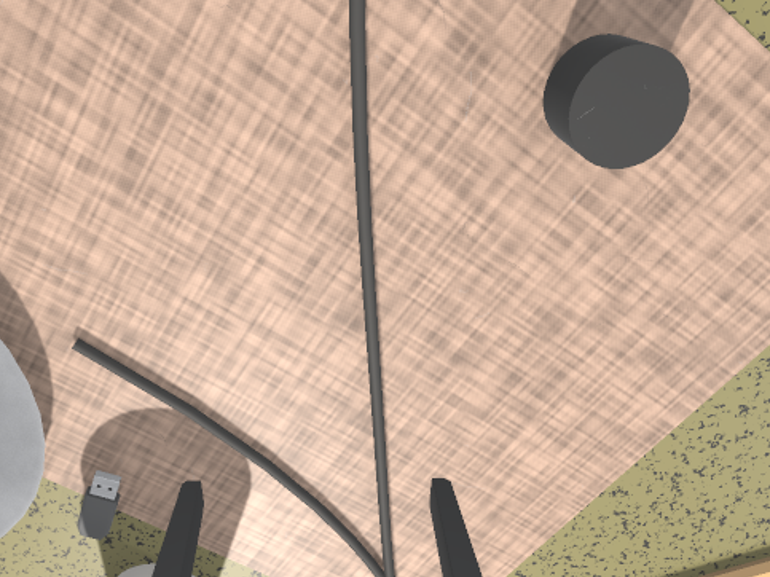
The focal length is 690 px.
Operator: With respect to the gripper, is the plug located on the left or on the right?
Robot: left
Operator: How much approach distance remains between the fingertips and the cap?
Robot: approximately 4.7 in
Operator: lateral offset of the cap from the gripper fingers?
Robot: 3.7 in right
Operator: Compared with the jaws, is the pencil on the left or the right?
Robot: right
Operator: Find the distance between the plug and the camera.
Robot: approximately 13.1 in
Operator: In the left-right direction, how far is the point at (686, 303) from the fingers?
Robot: 6.0 in right
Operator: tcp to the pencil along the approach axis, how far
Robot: approximately 5.2 in
